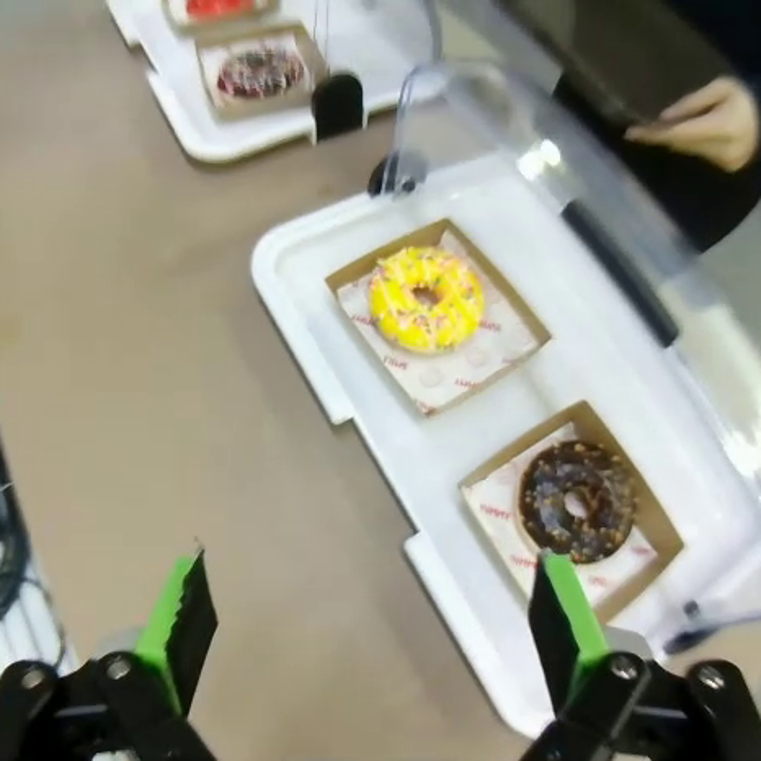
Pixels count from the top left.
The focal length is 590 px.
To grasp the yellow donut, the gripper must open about 9.2 cm.
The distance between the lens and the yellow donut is 47.4 cm.
